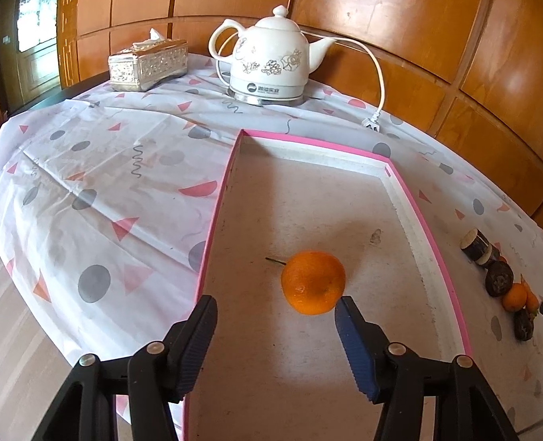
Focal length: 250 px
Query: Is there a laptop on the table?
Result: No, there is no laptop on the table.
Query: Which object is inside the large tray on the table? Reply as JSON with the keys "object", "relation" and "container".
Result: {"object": "orange fruit", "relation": "in", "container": "tray"}
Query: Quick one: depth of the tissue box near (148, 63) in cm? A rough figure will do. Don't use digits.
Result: thirty-nine centimetres
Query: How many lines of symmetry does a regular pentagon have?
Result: A regular pentagon has five lines of symmetry.
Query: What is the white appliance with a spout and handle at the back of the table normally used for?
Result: Boiling water
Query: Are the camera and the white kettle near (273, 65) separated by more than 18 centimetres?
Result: yep
